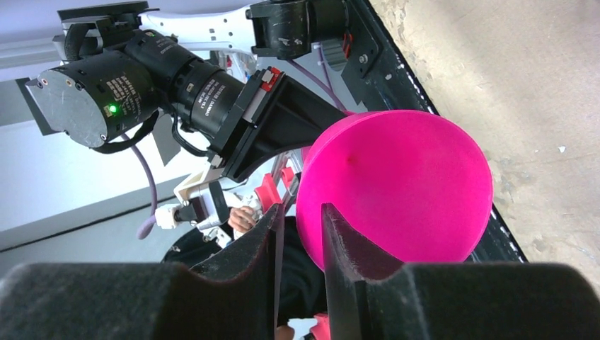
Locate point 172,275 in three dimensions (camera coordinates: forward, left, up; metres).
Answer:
(0.034, 0.015, -0.011)

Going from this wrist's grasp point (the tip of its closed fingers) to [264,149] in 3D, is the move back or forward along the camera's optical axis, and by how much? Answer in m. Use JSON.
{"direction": "forward", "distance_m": 0.114}

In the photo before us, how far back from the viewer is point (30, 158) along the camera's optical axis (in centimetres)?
233.5

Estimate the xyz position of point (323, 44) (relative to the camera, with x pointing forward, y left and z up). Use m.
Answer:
(0.551, -0.032, 0.235)

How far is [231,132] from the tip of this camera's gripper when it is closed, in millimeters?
123

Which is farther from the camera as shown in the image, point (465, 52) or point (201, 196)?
point (465, 52)

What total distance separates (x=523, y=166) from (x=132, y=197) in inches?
108.51

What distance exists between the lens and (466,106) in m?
0.34

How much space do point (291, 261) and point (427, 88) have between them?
88.7 cm

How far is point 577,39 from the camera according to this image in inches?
9.18

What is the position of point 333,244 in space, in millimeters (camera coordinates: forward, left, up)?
(93, -8, -21)

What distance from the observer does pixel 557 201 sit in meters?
0.28

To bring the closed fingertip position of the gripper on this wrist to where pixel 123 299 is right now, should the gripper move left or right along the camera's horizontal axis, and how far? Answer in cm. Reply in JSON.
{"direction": "left", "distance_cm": 1.8}

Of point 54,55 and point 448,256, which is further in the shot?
point 54,55

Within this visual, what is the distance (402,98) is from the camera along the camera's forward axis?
0.42 meters

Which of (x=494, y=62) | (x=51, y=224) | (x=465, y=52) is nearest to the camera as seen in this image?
(x=494, y=62)

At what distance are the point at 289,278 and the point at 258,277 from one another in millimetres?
1127

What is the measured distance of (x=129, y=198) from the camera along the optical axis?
250.0 cm

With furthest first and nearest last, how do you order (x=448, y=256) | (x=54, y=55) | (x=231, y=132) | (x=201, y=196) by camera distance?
(x=54, y=55) > (x=201, y=196) > (x=231, y=132) > (x=448, y=256)

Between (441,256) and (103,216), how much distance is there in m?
2.93

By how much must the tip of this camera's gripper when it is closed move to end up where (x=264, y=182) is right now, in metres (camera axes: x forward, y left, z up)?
(0.985, 0.151, -0.012)

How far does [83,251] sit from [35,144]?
2.984ft

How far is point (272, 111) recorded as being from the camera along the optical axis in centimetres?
25.8

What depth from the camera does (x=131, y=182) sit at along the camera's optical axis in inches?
96.30

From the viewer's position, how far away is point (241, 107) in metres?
0.24

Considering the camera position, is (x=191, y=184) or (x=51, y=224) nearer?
(x=191, y=184)

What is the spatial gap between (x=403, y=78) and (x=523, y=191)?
7.81 inches
